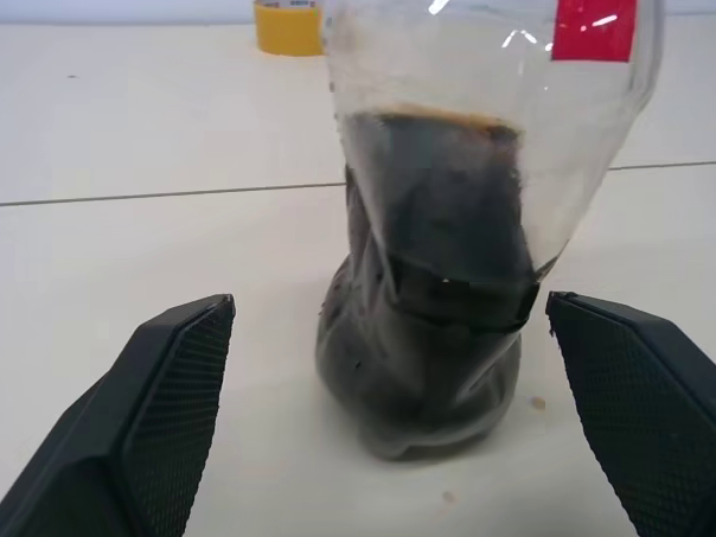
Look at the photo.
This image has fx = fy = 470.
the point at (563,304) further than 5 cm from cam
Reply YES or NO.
YES
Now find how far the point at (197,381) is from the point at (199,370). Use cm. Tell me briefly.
Going straight from the point at (199,370) to the point at (197,381) covers 0.2 cm.
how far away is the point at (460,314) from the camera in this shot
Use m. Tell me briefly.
The z-distance from the camera to the point at (460,314) is 0.083 m.
